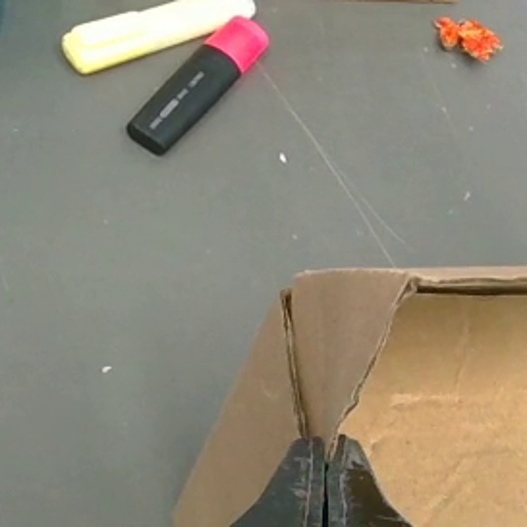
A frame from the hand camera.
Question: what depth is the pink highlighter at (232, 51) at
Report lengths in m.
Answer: 0.42

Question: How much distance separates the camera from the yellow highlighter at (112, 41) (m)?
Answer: 0.40

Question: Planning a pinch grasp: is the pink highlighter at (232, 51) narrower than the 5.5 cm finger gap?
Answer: Yes.

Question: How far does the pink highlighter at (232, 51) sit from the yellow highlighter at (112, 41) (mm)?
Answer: 64

